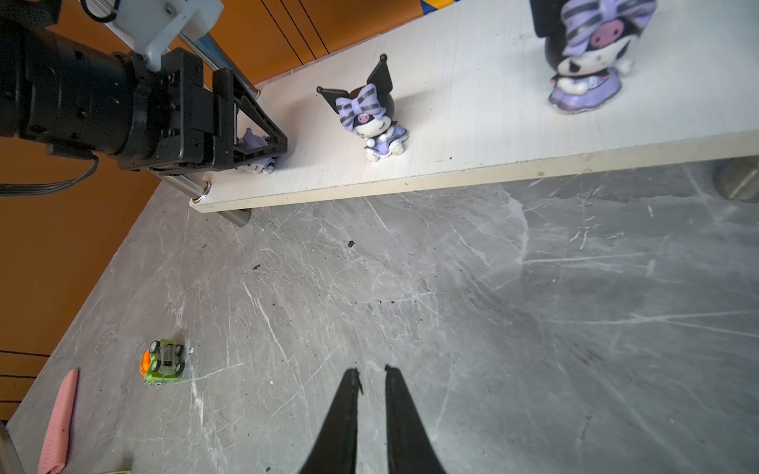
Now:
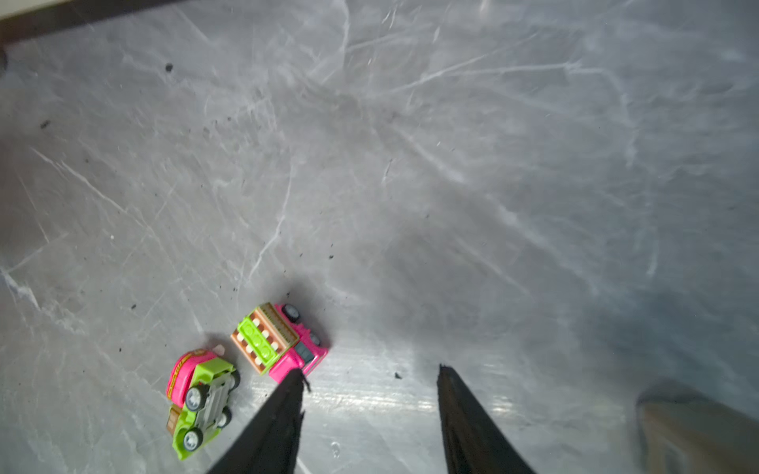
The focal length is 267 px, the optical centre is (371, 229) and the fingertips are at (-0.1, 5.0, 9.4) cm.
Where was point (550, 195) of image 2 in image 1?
out of view
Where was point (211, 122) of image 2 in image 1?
[375, 300]
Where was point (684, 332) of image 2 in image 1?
out of view
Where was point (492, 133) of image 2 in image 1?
out of view
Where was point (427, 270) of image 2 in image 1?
out of view
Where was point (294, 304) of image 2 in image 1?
out of view
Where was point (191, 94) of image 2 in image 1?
[364, 270]
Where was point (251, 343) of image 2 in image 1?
out of view
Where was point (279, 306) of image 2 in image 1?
out of view
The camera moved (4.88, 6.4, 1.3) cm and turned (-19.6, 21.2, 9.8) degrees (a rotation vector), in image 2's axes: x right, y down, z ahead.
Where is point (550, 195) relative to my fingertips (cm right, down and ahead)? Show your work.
Match in image 1: out of view, so can't triangulate
Estimated depth ≈ 16.4 cm
Right of the camera ≈ 11.1 cm
Down from the camera ≈ -1.9 cm
Offset = (right, down, depth) - fingertips = (11.1, -1.9, 16.4) - (-0.1, 5.0, 9.4) = (11.2, -6.9, 7.0) cm
Between the fingers? no
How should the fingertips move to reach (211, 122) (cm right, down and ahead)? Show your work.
Match in image 1: (375, 300)
Lens distortion: small, but non-square pixels can throw off triangulation
Estimated depth ≈ 21.1 cm
Right of the camera ≈ -12.7 cm
Down from the camera ≈ -7.9 cm
Offset = (right, down, depth) - fingertips = (-12.7, -7.9, 21.1) - (-0.1, 5.0, 9.4) = (-12.6, -12.9, 11.7) cm
Between the fingers? no
